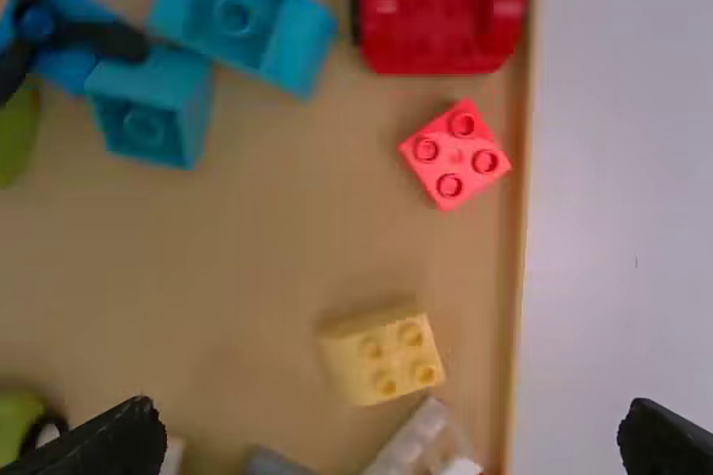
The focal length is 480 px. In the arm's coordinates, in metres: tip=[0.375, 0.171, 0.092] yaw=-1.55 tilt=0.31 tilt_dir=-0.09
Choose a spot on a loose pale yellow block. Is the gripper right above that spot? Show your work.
Loose pale yellow block: pixel (384, 355)
Spot straight below the gripper: (379, 292)
Error right in the picture: about 0.002 m
Error up in the picture: about -0.022 m
Picture right, in the arm's axes = (cos(yaw), sin(yaw)) = (cos(-1.55), sin(-1.55)) = (0.021, -1.000)
Picture up, in the arm's axes = (-sin(yaw), cos(yaw)) = (1.000, 0.021)
Move = error right * picture right + error up * picture up = 0.002 * (0.021, -1.000) + (-0.022) * (1.000, 0.021) = (-0.022, -0.002) m
New position = tip + move = (0.375, 0.171) + (-0.022, -0.002) = (0.353, 0.169) m
Distance to move = sqrt((-0.022)^2 + (-0.002)^2) = 0.022 m
Lined up (within 0.02 m)? 0.022 >= 0.02, so no
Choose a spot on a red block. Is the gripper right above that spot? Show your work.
Red block: pixel (457, 154)
Spot straight below the gripper: (379, 292)
Error right in the picture: about 0.030 m
Error up in the picture: about 0.058 m
Picture right, in the arm's axes = (cos(yaw), sin(yaw)) = (cos(-1.55), sin(-1.55)) = (0.021, -1.000)
Picture up, in the arm's axes = (-sin(yaw), cos(yaw)) = (1.000, 0.021)
Move = error right * picture right + error up * picture up = 0.030 * (0.021, -1.000) + 0.058 * (1.000, 0.021) = (0.059, -0.029) m
New position = tip + move = (0.375, 0.171) + (0.059, -0.029) = (0.434, 0.142) m
Distance to move = sqrt(0.059^2 + (-0.029)^2) = 0.066 m
Lined up (within 0.02 m)? 0.066 >= 0.02, so no
